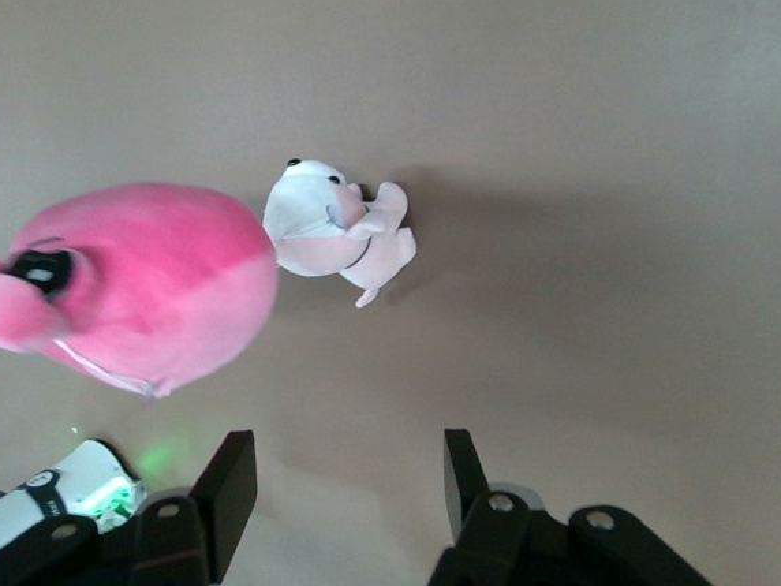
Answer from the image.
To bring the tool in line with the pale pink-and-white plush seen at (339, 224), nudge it left.
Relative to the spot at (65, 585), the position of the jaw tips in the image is higher.
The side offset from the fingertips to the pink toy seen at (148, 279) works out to 12.9cm to the left.
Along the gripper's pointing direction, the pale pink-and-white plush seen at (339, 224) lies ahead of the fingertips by 33.1cm.
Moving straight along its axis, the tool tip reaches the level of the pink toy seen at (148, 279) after 15.9cm.
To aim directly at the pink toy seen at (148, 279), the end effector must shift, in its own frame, up.
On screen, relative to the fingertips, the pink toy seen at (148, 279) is higher.
